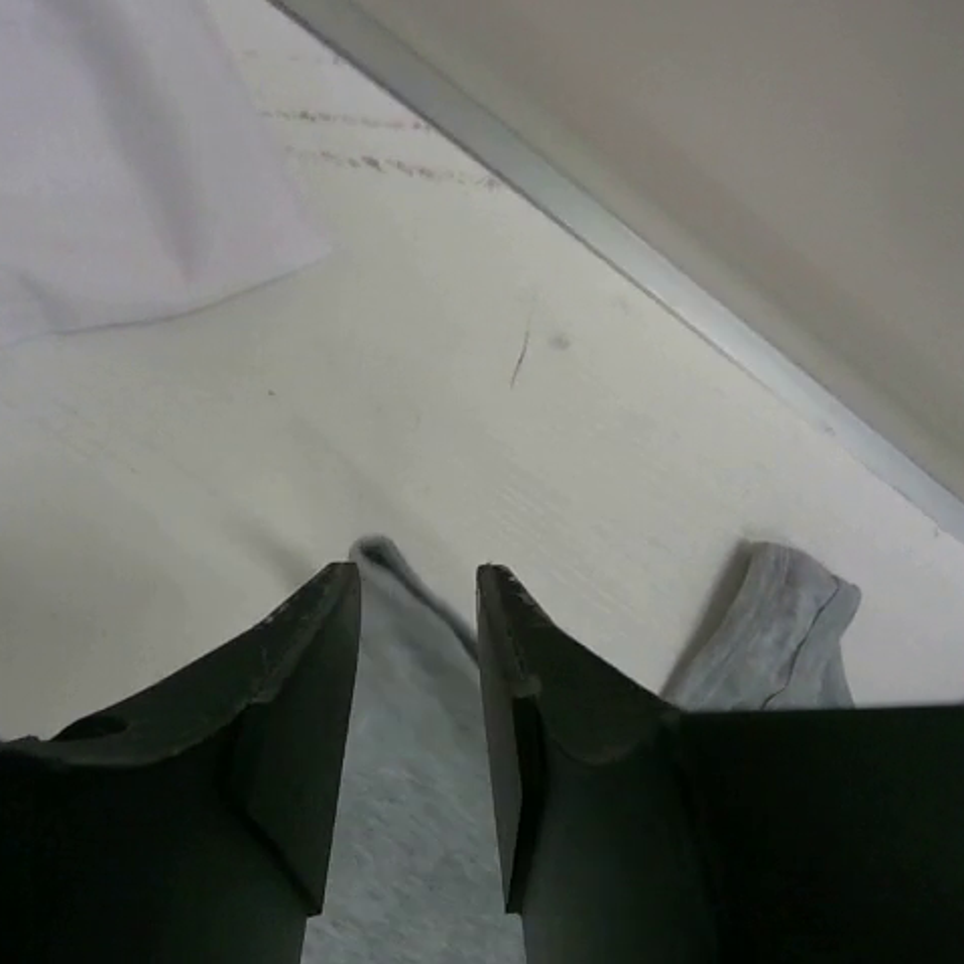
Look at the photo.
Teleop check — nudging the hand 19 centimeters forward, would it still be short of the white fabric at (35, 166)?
No.
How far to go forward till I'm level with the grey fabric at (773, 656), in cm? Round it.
8
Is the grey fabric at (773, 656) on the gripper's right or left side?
right
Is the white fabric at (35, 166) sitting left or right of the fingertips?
left
